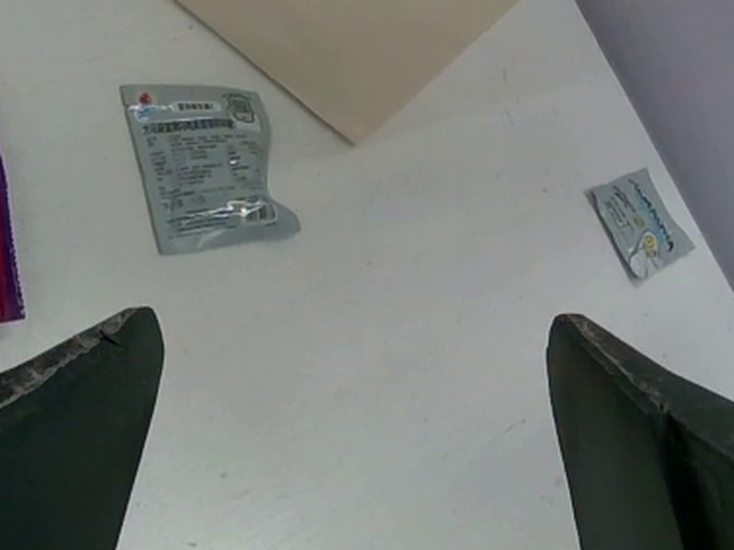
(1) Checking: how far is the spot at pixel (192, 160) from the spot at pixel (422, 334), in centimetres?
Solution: 18.6
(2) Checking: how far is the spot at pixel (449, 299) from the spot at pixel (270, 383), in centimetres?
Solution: 15.5
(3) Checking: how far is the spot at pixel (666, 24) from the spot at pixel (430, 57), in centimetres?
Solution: 42.6
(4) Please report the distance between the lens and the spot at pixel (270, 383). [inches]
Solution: 17.3
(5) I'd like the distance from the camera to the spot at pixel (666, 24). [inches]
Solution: 29.9
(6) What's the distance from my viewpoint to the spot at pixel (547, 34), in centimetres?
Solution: 71.3
